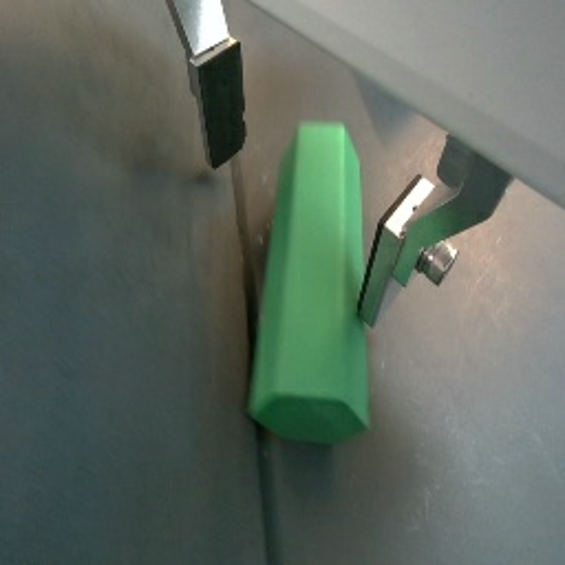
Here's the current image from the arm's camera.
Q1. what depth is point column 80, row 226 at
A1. 11.0 cm

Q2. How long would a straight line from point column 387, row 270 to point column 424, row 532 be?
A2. 7.1 cm

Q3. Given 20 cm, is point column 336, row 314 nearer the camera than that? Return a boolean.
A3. true

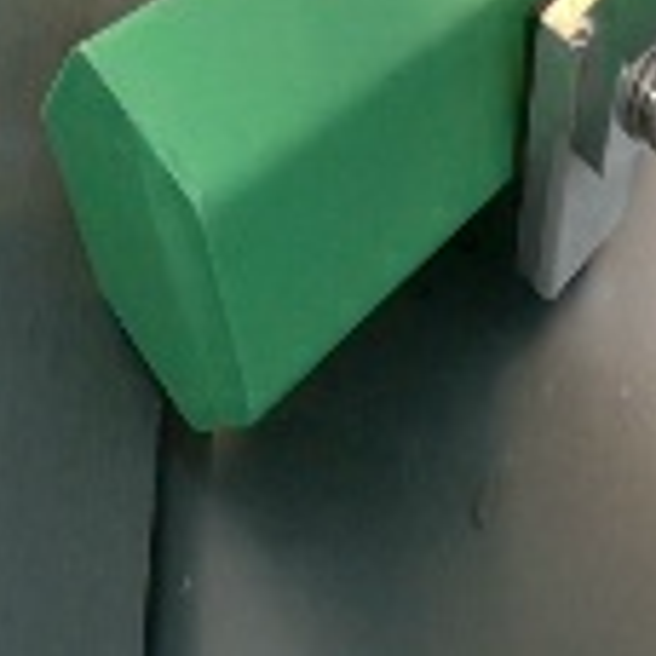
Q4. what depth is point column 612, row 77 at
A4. 11.7 cm

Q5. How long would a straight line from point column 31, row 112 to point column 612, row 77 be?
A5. 8.1 cm

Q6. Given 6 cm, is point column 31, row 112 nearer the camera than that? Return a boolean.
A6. false

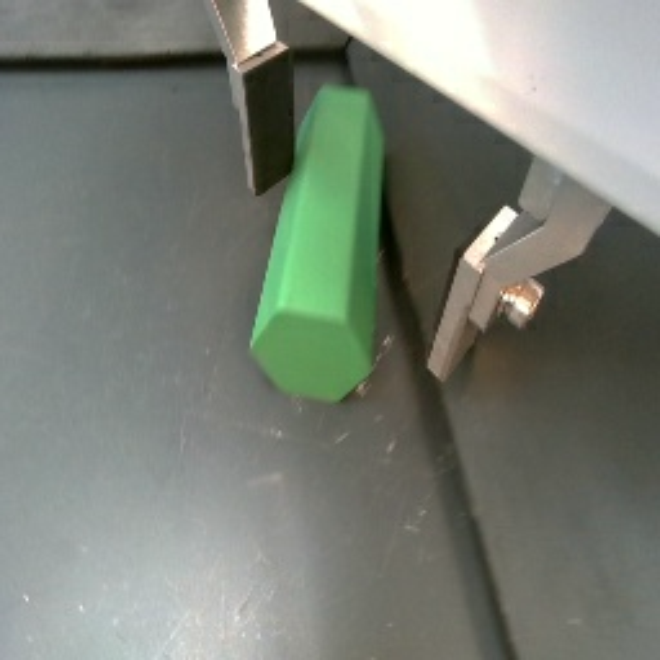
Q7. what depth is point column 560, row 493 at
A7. 10.8 cm

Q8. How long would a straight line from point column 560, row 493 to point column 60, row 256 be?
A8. 19.9 cm

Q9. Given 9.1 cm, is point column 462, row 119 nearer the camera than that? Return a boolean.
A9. false

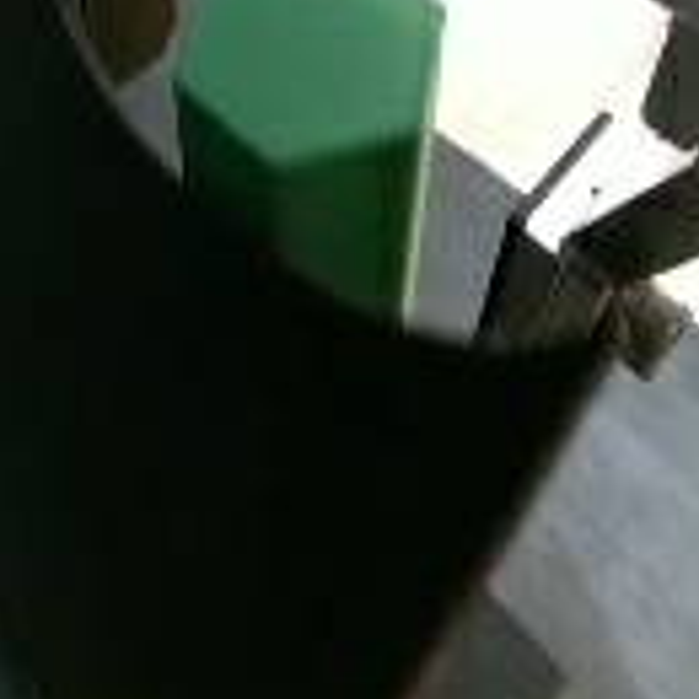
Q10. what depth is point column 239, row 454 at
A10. 11.0 cm

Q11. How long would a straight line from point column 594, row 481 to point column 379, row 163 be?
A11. 27.9 cm

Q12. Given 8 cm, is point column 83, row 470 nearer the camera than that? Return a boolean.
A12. false

